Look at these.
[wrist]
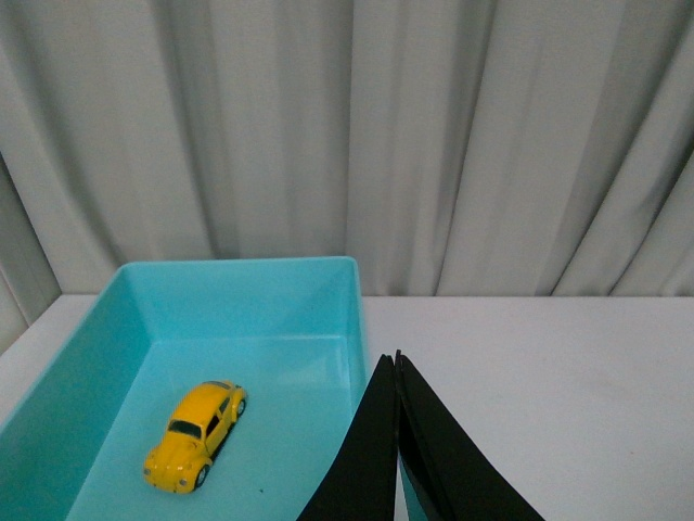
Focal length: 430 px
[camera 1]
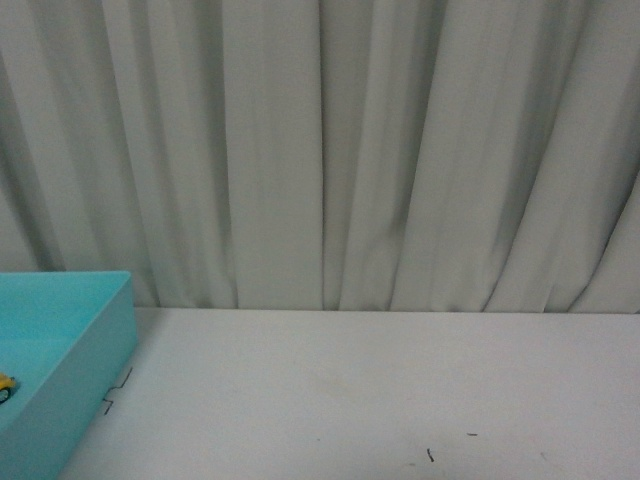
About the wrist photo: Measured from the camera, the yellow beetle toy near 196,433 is 34.0 centimeters away.
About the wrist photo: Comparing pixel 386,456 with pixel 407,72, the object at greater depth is pixel 407,72.
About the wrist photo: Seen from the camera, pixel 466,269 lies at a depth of 52.7 centimeters.
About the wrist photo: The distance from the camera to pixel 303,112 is 41.9 centimeters.
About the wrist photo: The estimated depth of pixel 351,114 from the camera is 41.0 centimeters.
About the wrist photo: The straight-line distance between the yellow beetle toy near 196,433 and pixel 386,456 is 31.7 centimeters.
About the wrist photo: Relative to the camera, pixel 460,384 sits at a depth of 43.8 centimeters.
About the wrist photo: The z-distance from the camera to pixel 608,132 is 43.4 centimeters.
